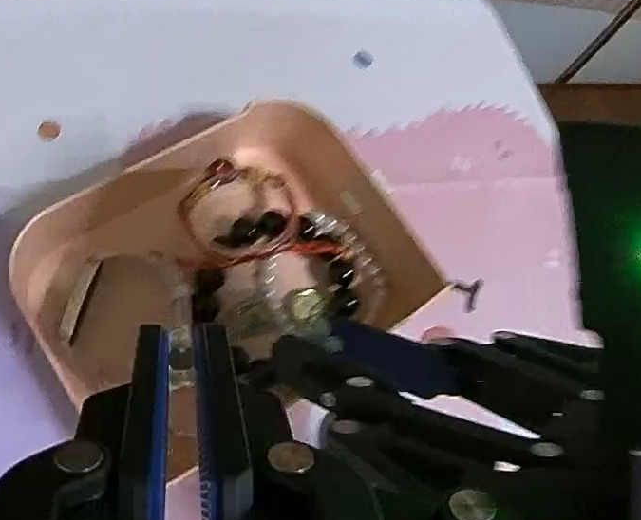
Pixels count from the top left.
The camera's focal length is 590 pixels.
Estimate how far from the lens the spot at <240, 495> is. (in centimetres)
7.8 cm

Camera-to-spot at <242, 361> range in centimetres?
27.2 cm

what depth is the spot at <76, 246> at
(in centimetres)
27.1 cm

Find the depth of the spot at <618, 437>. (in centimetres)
10.3 cm

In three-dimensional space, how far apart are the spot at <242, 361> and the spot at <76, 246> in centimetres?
9.9 cm

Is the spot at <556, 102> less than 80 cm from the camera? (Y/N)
N

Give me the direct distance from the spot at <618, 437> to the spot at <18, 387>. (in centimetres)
24.4 cm

